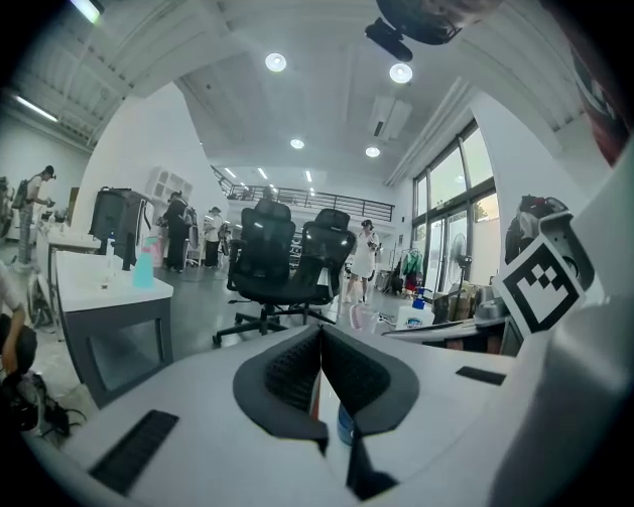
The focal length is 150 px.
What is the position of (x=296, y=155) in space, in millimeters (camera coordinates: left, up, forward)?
(881, 4278, 5934)

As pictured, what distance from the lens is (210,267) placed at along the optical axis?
3471 mm

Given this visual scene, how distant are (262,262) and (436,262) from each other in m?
4.366

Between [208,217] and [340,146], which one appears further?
[340,146]

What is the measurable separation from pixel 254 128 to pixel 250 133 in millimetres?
377

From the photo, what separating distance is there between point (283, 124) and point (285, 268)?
6046 millimetres

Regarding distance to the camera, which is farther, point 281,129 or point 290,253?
point 281,129

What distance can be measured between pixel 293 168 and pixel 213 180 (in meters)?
3.781

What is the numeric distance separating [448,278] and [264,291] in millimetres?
4098

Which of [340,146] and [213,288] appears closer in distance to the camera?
[213,288]

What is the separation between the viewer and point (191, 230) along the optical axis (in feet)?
7.225

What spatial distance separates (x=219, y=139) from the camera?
5.248 meters

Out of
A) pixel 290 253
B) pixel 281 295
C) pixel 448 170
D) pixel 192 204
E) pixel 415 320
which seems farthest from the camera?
pixel 448 170

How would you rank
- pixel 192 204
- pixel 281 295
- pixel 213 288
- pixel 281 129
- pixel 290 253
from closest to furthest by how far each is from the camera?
1. pixel 281 295
2. pixel 290 253
3. pixel 213 288
4. pixel 192 204
5. pixel 281 129

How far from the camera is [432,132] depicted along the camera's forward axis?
2971 millimetres

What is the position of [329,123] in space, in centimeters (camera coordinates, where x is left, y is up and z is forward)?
(-42.9, 457.8, 436.2)

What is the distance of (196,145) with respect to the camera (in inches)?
99.17

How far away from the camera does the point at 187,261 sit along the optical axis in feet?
9.527

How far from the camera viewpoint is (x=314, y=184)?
6.520 meters

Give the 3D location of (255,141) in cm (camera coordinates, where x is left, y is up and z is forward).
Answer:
(270.9, 492.4, 551.8)

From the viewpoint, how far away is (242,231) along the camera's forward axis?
1144 millimetres

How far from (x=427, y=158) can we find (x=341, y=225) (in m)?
5.202

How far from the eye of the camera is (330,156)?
19.315 ft
